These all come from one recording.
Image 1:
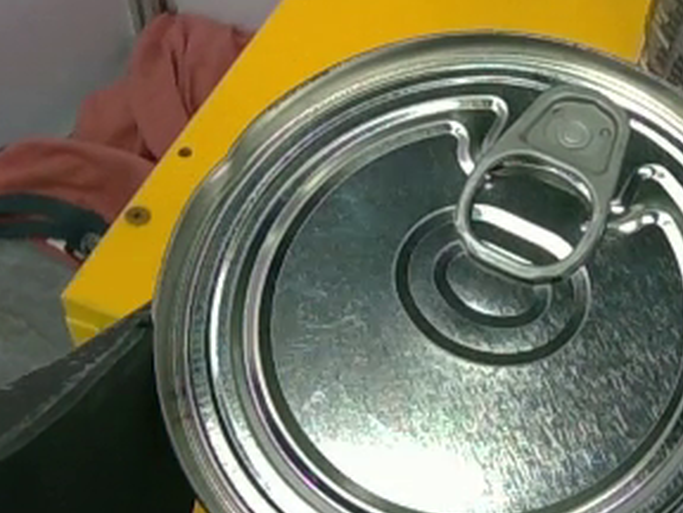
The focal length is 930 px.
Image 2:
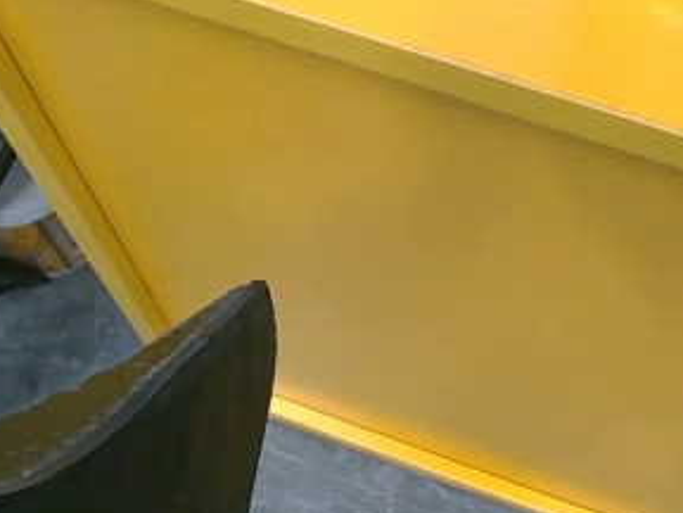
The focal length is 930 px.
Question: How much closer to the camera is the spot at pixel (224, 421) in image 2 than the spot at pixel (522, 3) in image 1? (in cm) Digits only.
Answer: 26.9

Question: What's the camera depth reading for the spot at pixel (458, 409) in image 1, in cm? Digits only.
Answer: 11.4

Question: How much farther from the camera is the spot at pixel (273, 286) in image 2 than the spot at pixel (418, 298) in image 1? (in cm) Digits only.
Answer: 25.2

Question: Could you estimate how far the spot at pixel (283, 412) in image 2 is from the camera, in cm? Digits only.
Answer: 51.5

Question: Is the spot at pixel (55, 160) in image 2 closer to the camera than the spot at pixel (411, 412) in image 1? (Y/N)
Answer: N

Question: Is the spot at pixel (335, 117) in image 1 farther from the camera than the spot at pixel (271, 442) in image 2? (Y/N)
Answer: N

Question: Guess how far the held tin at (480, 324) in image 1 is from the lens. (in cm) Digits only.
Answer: 11.9

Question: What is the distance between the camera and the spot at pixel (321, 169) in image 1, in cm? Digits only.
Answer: 13.0

